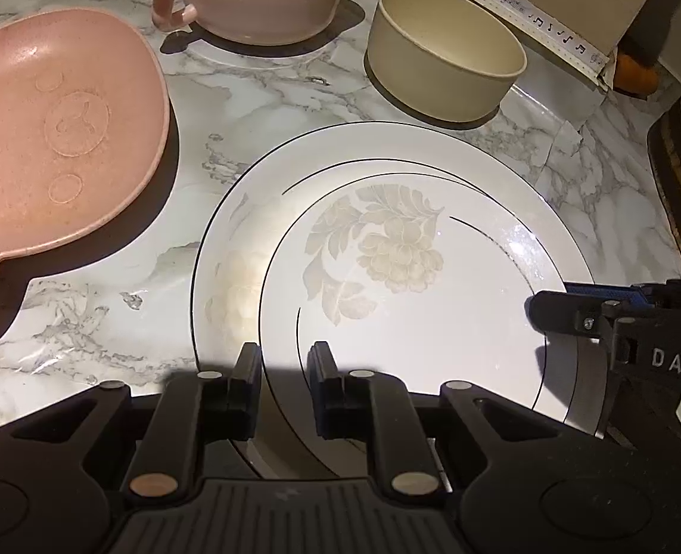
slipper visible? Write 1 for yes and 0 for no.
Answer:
0
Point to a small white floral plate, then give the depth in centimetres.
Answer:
(x=410, y=291), 20.1 cm
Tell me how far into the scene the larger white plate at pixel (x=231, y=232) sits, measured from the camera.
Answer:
17.6 cm
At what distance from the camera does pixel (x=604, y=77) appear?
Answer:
30.4 cm
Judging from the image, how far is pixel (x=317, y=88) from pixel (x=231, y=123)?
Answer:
6.9 cm
